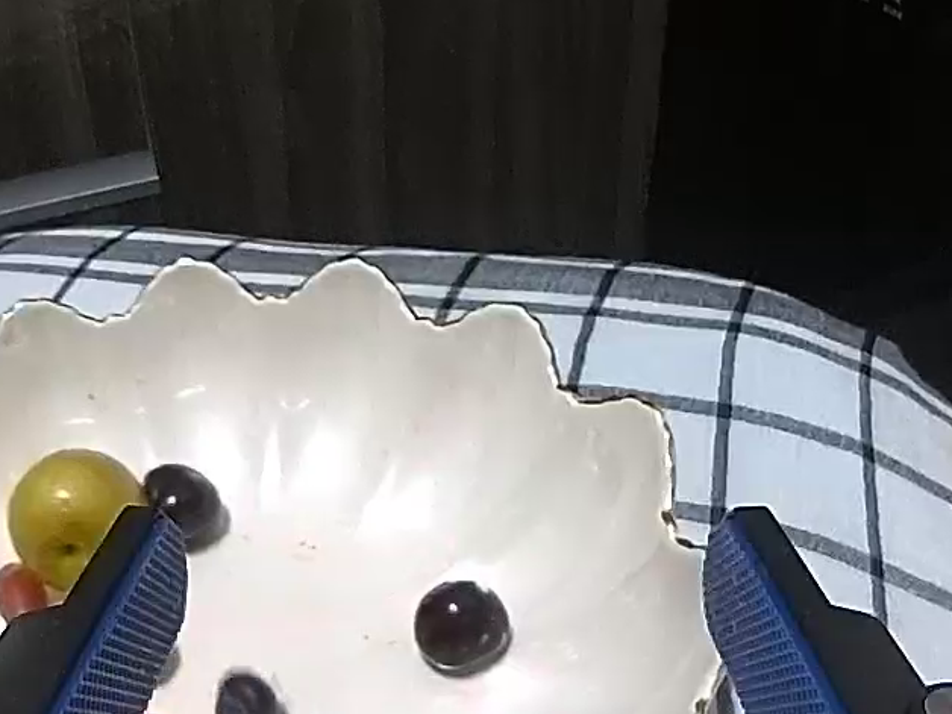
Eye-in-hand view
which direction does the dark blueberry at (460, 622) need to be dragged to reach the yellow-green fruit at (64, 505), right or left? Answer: Left
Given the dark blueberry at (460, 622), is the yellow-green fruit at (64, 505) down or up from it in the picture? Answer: Up
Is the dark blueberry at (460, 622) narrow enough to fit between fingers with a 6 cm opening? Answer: Yes
